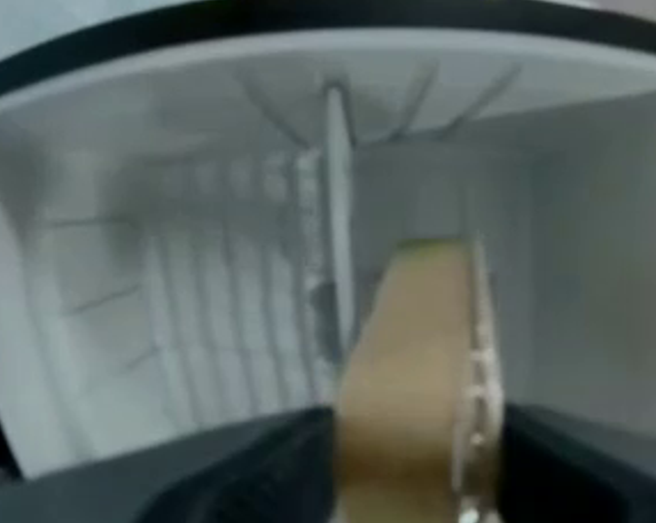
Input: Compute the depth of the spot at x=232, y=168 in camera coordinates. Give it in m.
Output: 0.332 m
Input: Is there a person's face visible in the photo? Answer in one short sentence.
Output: No, there is no face visible in the photo.
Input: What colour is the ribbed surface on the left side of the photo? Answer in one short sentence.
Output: The ribbed surface is whitish grey.
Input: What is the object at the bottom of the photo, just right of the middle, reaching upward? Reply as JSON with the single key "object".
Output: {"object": "a blurry tan block-like piece with a shiny strip along its right side"}
